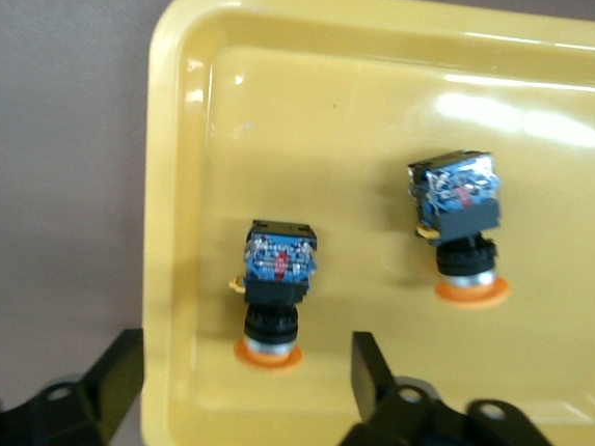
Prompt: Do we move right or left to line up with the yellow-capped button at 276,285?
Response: Right

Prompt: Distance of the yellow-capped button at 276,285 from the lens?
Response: 20.7 centimetres

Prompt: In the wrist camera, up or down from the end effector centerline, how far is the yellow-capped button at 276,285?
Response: Up: 1.0 centimetres

